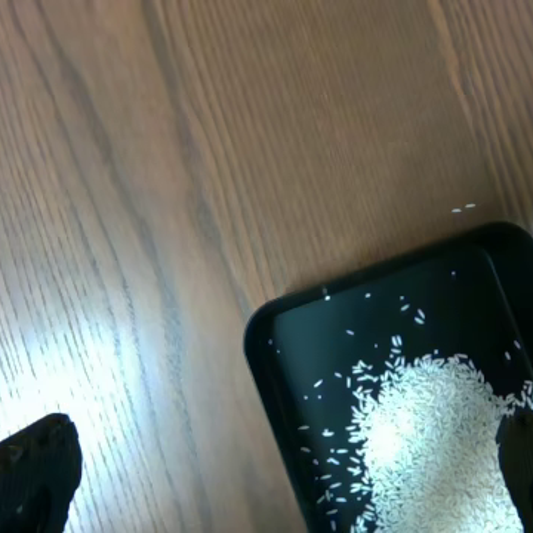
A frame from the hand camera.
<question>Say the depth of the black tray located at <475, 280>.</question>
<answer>around 32.2 cm</answer>
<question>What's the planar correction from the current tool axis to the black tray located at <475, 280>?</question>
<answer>right: 12.8 cm, down: 7.7 cm</answer>
